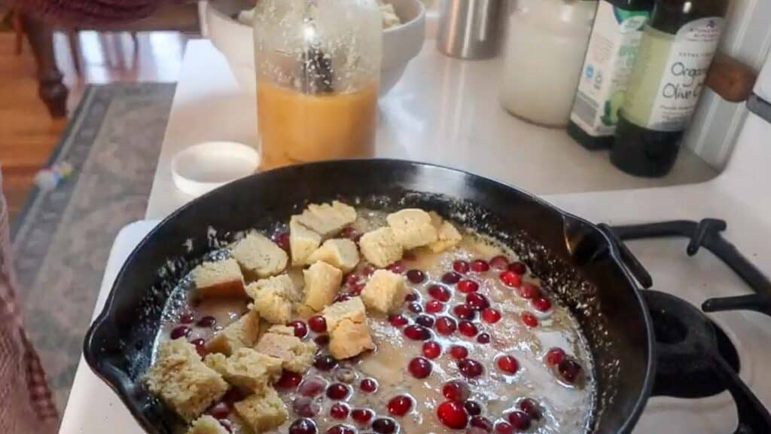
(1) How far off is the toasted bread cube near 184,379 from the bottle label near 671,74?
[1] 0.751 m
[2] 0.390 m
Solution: 2
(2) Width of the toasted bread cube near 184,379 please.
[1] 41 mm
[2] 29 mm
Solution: 2
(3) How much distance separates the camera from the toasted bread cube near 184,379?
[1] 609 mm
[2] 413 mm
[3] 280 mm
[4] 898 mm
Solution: 1
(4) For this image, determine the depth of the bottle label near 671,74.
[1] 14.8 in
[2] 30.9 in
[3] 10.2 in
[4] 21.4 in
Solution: 2
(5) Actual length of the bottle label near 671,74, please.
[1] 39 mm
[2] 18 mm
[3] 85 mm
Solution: 3
